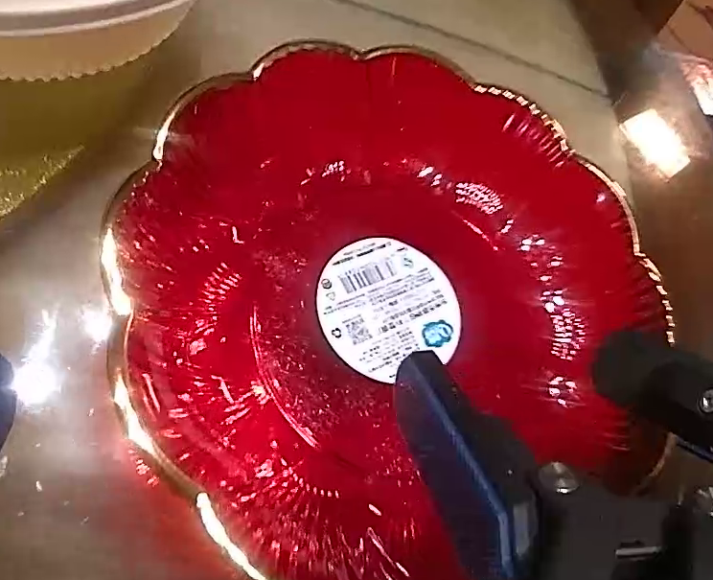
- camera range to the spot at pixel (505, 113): 185 mm
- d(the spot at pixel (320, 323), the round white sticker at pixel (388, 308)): 21 mm
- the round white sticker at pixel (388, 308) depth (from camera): 167 mm
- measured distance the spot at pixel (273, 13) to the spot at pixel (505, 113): 136 mm
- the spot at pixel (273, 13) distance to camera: 258 mm
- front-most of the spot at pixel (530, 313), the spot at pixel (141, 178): the spot at pixel (141, 178)
